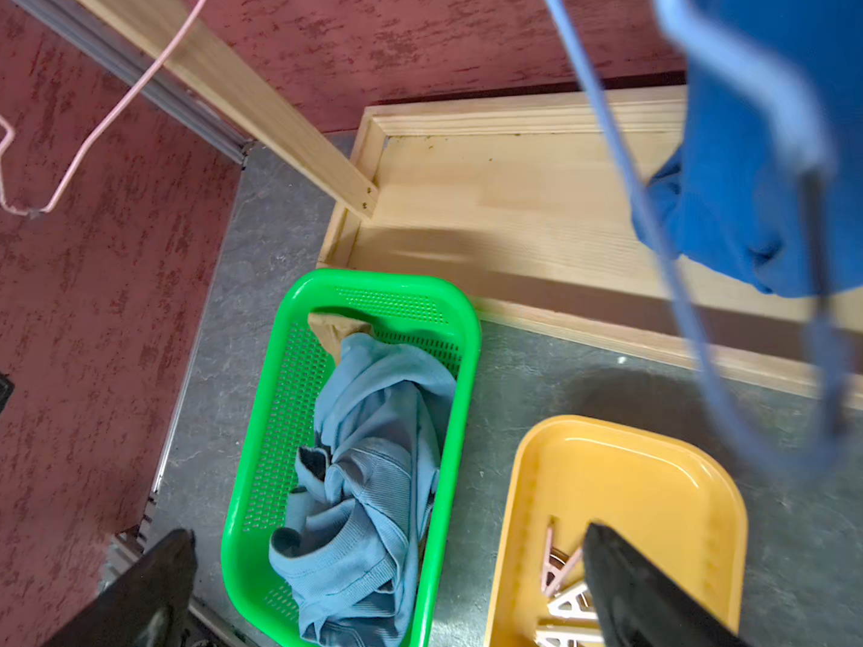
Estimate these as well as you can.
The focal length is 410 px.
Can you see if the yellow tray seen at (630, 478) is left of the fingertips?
no

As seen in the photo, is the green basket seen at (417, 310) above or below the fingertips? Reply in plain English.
The green basket seen at (417, 310) appears above the fingertips in the photo.

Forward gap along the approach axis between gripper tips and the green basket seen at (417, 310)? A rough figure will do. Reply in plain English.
375mm ahead.

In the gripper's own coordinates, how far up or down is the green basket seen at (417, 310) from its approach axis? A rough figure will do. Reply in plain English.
Shift 113mm down.

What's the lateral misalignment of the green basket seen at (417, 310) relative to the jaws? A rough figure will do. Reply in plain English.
My estimate is 36mm to the right.

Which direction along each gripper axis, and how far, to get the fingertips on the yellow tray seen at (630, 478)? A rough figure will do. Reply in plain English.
It's 229mm to the right, 203mm down and 219mm forward in the gripper's frame.

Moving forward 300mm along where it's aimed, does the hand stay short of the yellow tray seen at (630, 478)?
no

